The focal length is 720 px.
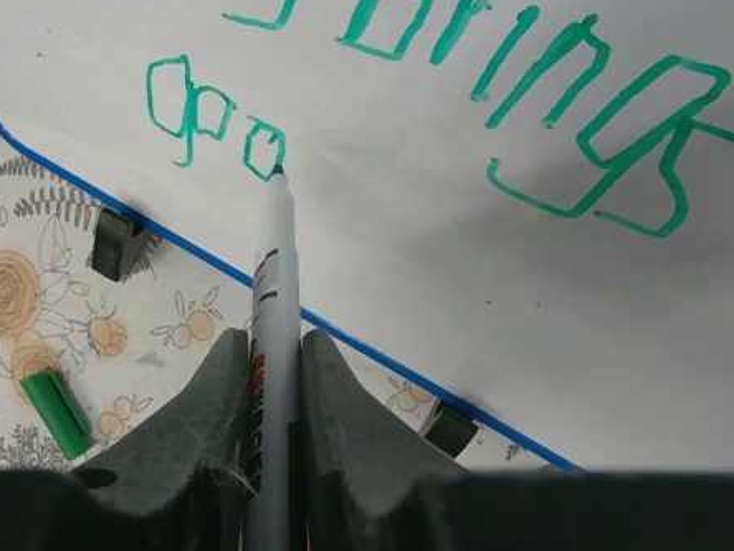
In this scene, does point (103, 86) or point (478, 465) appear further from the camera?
point (478, 465)

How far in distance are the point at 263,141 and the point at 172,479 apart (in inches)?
5.95

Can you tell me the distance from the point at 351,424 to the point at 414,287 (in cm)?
13.4

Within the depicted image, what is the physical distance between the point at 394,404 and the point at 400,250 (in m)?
0.087

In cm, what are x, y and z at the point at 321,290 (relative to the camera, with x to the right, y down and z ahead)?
(-1.7, 0.5, 25.2)

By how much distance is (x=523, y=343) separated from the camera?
0.730 feet

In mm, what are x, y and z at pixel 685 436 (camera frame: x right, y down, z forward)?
(90, 45, 216)

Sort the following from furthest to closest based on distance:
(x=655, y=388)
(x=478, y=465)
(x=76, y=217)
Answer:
(x=76, y=217) → (x=478, y=465) → (x=655, y=388)

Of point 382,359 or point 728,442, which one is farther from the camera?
point 382,359

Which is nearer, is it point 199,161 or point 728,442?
point 728,442

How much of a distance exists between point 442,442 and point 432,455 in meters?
0.172

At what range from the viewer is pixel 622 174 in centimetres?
16.6

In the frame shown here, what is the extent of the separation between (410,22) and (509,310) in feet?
0.299

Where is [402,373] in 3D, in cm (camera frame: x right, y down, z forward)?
(1.2, 3.5, 26.2)

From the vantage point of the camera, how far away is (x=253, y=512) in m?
0.102

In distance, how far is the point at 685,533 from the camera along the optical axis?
1.35 inches

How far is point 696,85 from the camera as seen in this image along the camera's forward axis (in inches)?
5.71

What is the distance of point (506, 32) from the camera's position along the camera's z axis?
15.4 centimetres

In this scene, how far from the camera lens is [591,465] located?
0.248m

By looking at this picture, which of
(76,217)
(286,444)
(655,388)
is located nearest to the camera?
(286,444)

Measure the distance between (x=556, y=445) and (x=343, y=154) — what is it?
0.125m

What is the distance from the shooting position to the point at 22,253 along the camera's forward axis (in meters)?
0.311

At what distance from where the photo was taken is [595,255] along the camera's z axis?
0.609 ft
